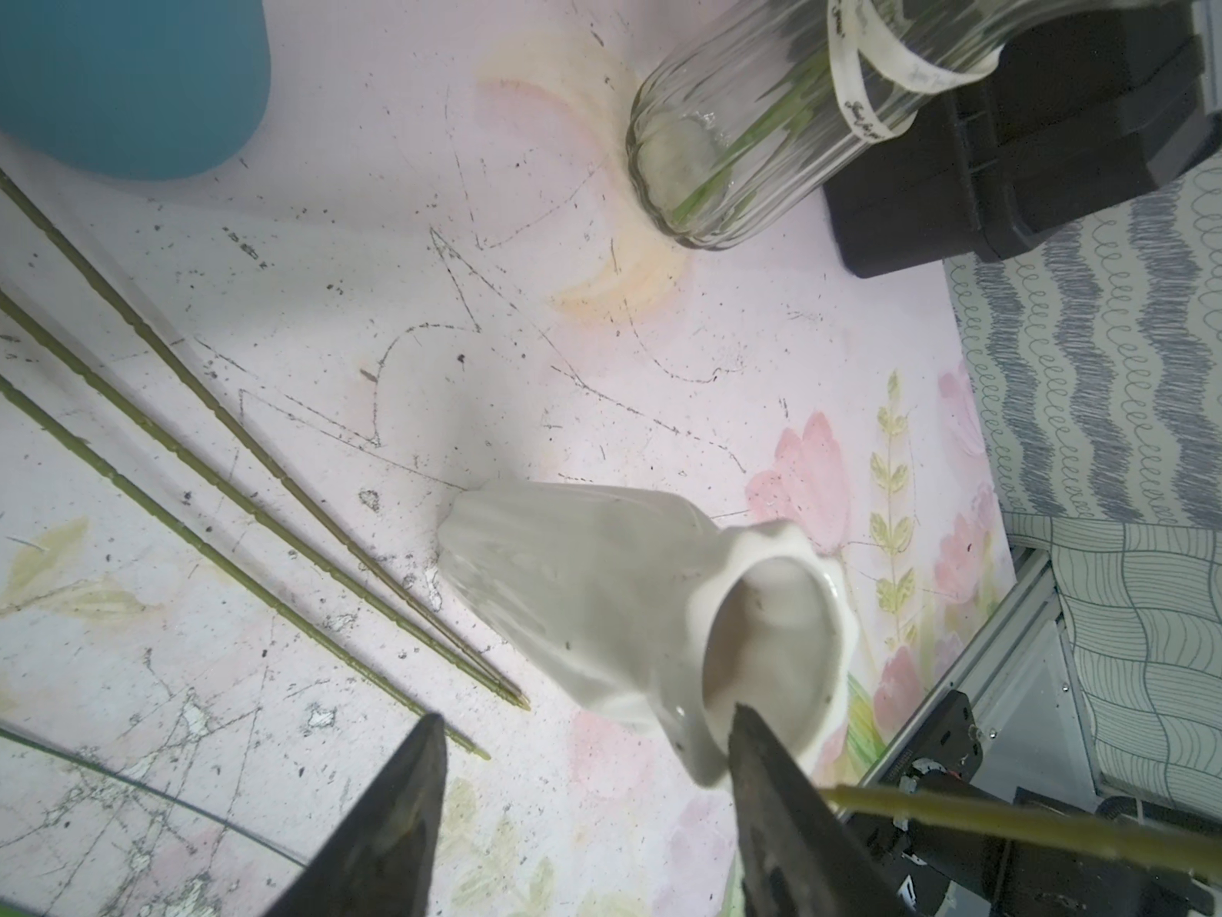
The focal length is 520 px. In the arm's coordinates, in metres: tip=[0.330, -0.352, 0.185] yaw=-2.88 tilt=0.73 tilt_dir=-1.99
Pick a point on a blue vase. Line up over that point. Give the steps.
Blue vase: pixel (123, 85)
Spot straight below the gripper: (413, 593)
Error right in the picture ≈ -0.096 m
Error up in the picture ≈ 0.153 m
Picture right, in the arm's axes = (cos(yaw), sin(yaw)) = (cos(-2.88), sin(-2.88)) = (-0.966, -0.259)
Picture up, in the arm's axes = (-sin(yaw), cos(yaw)) = (0.259, -0.966)
Move = error right × picture right + error up × picture up = -0.096 × (-0.966, -0.259) + 0.153 × (0.259, -0.966) = (0.132, -0.123) m
Target = tip + move = (0.330, -0.352) + (0.132, -0.123) = (0.462, -0.475) m
Distance to move = √(0.132² + (-0.123)²) = 0.180 m
Lined up before the move (within 0.02 m)? 0.180 ≥ 0.02, so no
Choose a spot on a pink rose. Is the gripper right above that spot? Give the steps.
Pink rose: pixel (800, 491)
Spot straight below the gripper: (413, 593)
Error right in the picture ≈ 0.268 m
Error up in the picture ≈ 0.042 m
Picture right, in the arm's axes = (cos(yaw), sin(yaw)) = (cos(-2.88), sin(-2.88)) = (-0.966, -0.259)
Picture up, in the arm's axes = (-sin(yaw), cos(yaw)) = (0.259, -0.966)
Move = error right × picture right + error up × picture up = 0.268 × (-0.966, -0.259) + 0.042 × (0.259, -0.966) = (-0.248, -0.110) m
Target = tip + move = (0.330, -0.352) + (-0.248, -0.110) = (0.082, -0.462) m
Distance to move = √((-0.248)² + (-0.110)²) = 0.271 m
Lined up (within 0.02 m)? 0.271 ≥ 0.02, so no
